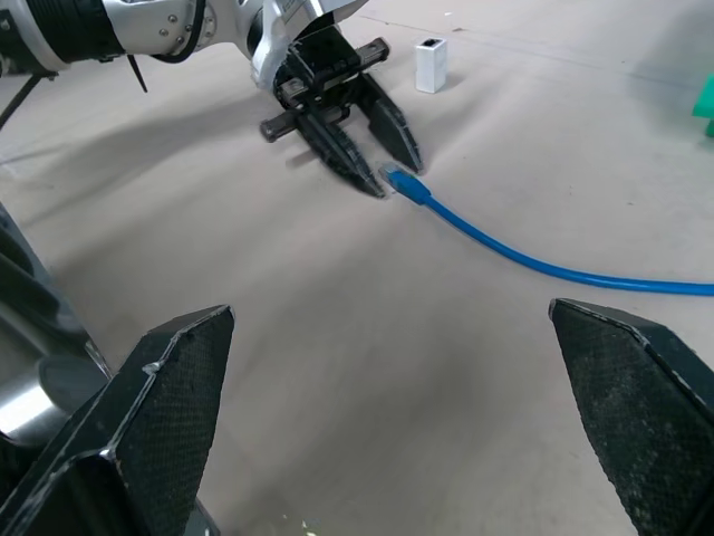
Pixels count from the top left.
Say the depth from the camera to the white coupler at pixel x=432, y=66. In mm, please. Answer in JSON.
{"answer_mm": 320}
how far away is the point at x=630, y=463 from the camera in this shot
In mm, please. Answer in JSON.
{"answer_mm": 72}
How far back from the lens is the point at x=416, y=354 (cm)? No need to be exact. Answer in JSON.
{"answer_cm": 18}
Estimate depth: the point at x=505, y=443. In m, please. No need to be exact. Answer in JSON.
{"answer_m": 0.15}
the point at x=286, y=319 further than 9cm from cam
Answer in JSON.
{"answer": true}
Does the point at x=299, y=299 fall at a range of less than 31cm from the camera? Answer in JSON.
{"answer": true}
